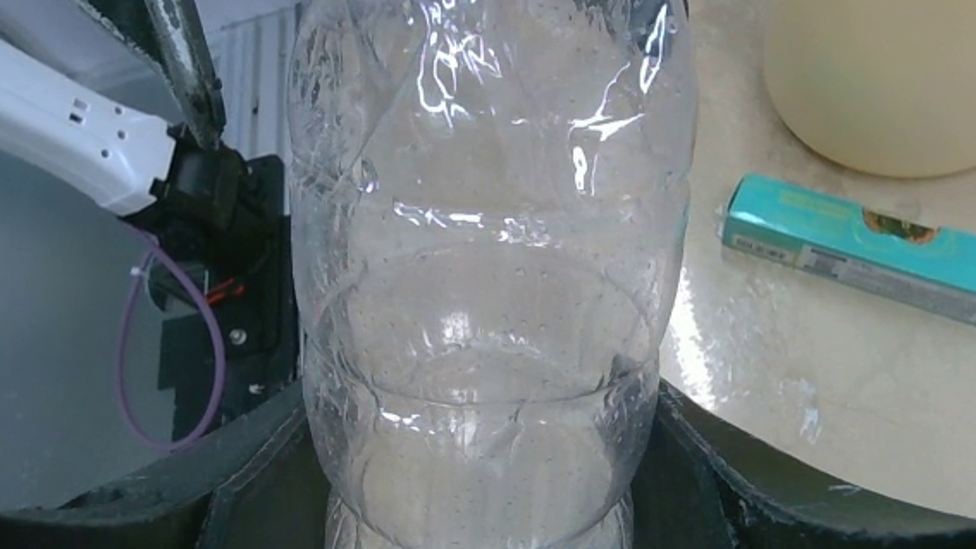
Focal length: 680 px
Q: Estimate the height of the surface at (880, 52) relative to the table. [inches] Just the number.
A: 5.8
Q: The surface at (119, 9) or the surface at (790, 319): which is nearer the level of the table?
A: surface at (790, 319)
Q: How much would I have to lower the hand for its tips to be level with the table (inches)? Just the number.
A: 14.2
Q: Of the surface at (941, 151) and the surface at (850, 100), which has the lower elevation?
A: surface at (941, 151)
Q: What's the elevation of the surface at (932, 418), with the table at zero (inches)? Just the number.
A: 0.0
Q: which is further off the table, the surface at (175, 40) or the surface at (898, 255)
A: surface at (175, 40)
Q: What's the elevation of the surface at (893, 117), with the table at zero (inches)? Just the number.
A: 3.5
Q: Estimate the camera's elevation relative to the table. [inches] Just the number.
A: 19.7
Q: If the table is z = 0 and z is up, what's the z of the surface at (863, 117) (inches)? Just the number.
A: 3.2
